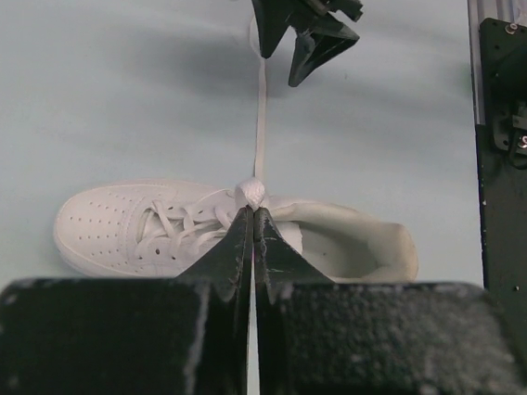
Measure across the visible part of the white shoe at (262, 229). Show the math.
True span ≈ 26.4 cm
Edges: (55, 225), (406, 232)
Apparent span = √((406 − 55)² + (232 − 225)²) = 351 px
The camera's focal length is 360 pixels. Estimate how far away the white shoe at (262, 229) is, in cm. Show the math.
Distance = focal length × true span / apparent span = 360 × 26.4 / 351 = 27.1 cm
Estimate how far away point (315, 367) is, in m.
0.03
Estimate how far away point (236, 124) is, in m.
0.39
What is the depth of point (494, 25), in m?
0.48
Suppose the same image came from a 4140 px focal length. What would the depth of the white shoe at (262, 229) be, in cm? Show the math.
Distance = focal length × true span / apparent span = 4140 × 26.4 / 351 = 311.4 cm
